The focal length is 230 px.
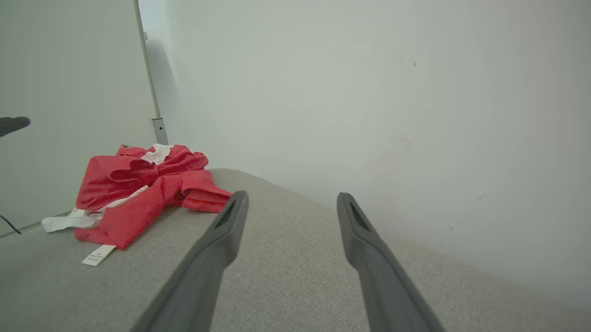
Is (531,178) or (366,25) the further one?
(366,25)

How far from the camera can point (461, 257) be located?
1.657 ft

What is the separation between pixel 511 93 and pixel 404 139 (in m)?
0.19

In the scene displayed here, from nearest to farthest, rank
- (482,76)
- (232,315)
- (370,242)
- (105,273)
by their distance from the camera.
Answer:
(370,242) → (232,315) → (105,273) → (482,76)

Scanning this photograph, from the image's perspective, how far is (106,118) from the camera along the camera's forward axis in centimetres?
85.9

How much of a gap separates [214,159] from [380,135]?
2.521 ft

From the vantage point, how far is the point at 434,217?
0.51 m

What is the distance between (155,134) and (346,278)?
1087 millimetres

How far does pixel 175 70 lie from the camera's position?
1.01m

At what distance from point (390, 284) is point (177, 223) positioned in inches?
12.95

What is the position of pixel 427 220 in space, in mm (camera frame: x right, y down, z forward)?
(315, 87, 525)

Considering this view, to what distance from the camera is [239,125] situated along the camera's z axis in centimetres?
84.8

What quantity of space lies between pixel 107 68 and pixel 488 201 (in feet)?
4.07

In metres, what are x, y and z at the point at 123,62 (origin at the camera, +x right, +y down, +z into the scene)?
(-0.661, -0.474, 0.850)

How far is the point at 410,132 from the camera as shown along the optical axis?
1.582 ft

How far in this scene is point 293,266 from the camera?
25.0 centimetres

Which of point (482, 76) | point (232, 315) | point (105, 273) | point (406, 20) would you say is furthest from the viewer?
point (406, 20)

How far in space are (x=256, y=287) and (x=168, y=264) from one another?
111 mm

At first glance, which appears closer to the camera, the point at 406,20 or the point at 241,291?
the point at 241,291

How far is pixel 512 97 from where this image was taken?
361 millimetres

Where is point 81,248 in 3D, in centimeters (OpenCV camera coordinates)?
(-28.1, 8.6, 28.8)

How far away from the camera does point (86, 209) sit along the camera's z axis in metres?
0.32
